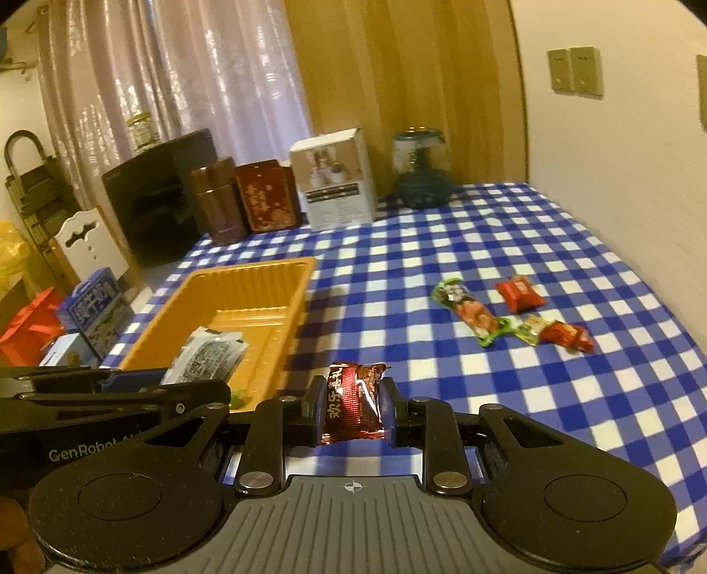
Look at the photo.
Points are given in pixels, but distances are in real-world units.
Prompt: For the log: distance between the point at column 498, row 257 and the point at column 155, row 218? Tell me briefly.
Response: About 38.4 in, straight-line.

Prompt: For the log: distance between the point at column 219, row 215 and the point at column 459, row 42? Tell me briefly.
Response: About 27.0 in, straight-line.

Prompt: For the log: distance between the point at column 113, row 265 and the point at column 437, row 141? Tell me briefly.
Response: About 60.1 in, straight-line.

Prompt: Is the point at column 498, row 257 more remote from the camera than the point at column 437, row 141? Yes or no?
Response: no

